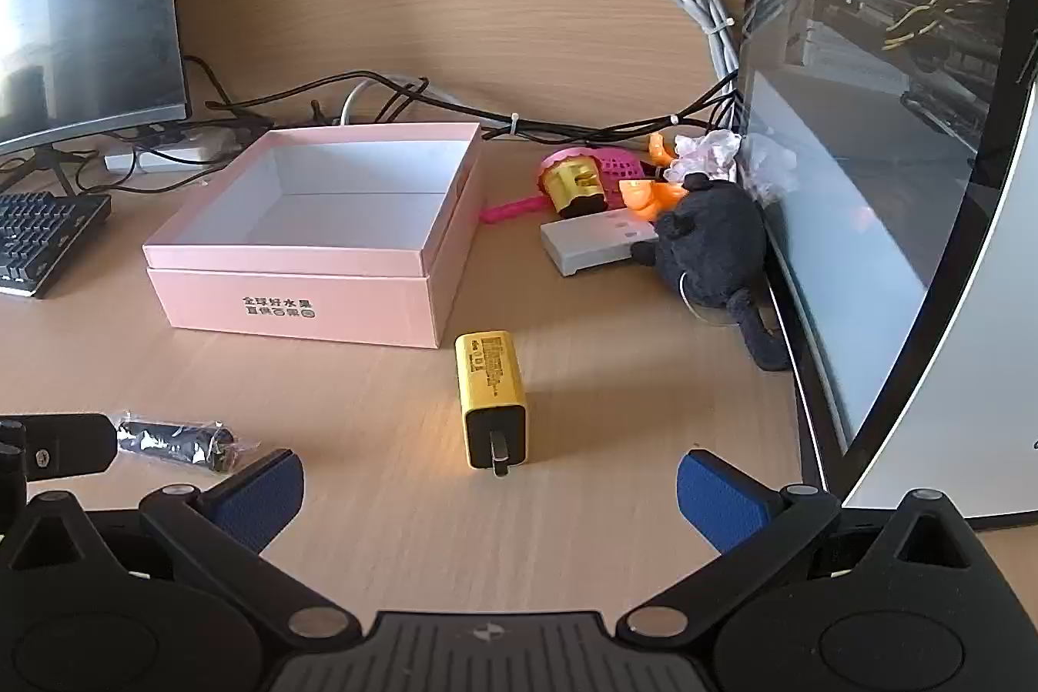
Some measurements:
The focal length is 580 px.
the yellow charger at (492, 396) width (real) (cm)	2.8
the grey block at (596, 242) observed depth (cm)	39.1
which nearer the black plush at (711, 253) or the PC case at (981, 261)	PC case
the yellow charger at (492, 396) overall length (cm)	7.0
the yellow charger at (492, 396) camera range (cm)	25.0
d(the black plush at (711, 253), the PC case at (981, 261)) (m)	0.205
